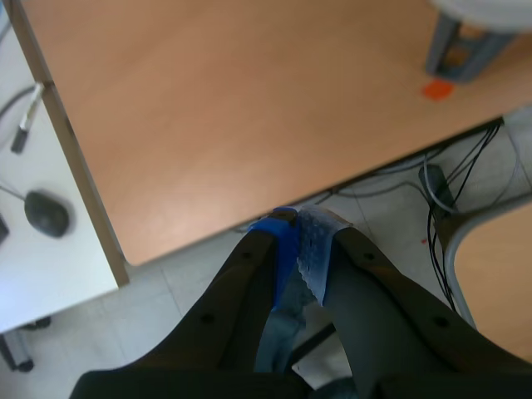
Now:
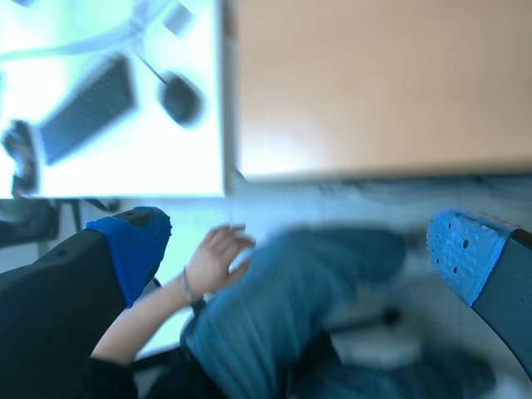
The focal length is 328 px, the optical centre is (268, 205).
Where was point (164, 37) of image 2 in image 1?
[11, 160]
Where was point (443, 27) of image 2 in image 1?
[235, 90]
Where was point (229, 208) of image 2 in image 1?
[163, 277]
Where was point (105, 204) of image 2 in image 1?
[35, 323]
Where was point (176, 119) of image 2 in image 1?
[50, 233]
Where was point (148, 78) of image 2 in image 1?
[11, 203]
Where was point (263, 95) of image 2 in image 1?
[121, 185]
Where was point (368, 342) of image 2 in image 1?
[336, 346]
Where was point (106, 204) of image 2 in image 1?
[36, 324]
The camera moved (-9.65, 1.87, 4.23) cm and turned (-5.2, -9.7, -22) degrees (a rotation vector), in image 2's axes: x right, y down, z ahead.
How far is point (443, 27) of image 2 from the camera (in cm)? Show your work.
In image 1: (235, 90)
Lens distortion: small
With the camera's turn undone = (235, 90) rotated by (5.2, 9.7, 22) degrees = (343, 61)
Disparity in x = 343 − 443 = -100 px
Pixels from centre = 343 − 268 = 75 px
Depth = (focal length × move right − pixels from centre × move ahead) ÷ disparity = (328 × (-9.65) − 75 × 4.23) ÷ (-100) = (-3165.2 − 317.25) ÷ (-100) = -3482.45 ÷ (-100) = 34.8 cm
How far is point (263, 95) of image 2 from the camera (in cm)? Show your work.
In image 1: (121, 185)
Lens distortion: small
With the camera's turn undone = (121, 185) rotated by (5.2, 9.7, 22) degrees = (203, 116)
Disparity in x = 203 − 263 = -60 px
Pixels from centre = 203 − 268 = -65 px
Depth = (focal length × move right − pixels from centre × move ahead) ÷ disparity = (328 × (-9.65) − (-65) × 4.23) ÷ (-60) = (-3165.2 − (-274.95)) ÷ (-60) = -2890.25 ÷ (-60) = 48.2 cm
